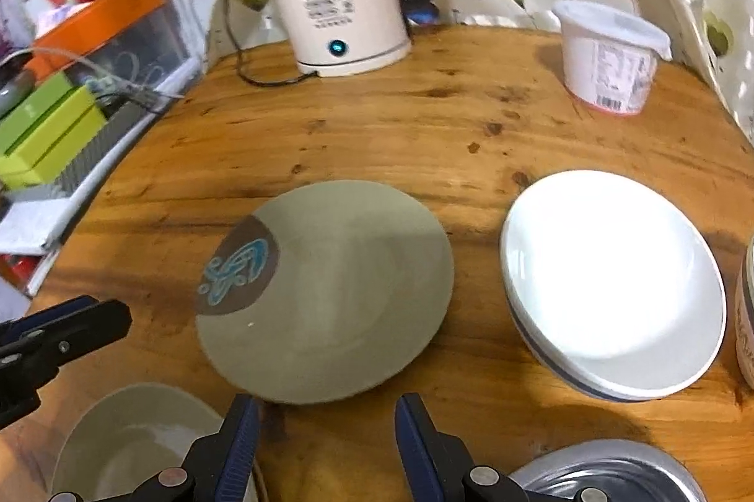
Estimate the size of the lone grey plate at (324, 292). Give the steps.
Real size ≈ 15.0 cm
Opposite edges: (197, 334), (452, 250)
Size in the image = √((452 − 197)² + (334 − 250)²) = 268 px
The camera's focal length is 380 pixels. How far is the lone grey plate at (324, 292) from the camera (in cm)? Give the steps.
Depth = focal length × real size ÷ size in the image = 380 × 15.0 ÷ 268 = 21.3 cm
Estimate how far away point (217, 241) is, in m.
0.28
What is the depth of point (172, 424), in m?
0.20
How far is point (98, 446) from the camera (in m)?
0.20
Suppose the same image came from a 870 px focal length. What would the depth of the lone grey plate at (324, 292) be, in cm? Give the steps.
Depth = focal length × real size ÷ size in the image = 870 × 15.0 ÷ 268 = 48.7 cm
